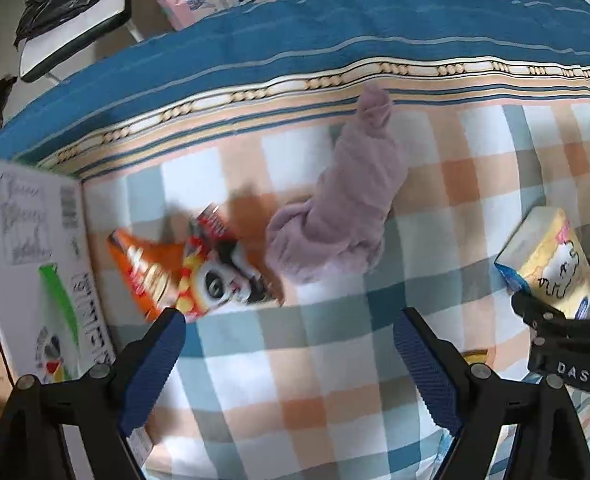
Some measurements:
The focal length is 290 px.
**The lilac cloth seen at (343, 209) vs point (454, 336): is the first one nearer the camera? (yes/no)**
Yes

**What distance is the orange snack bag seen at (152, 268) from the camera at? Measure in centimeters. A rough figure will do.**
It's about 14cm away.

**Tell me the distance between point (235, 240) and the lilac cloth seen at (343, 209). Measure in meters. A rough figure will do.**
Estimated: 0.06m.

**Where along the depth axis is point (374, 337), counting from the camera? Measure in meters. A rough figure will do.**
About 0.18m from the camera.

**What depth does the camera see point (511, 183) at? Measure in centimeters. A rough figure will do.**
Roughly 16cm from the viewpoint.

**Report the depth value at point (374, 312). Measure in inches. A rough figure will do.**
That's 7in.

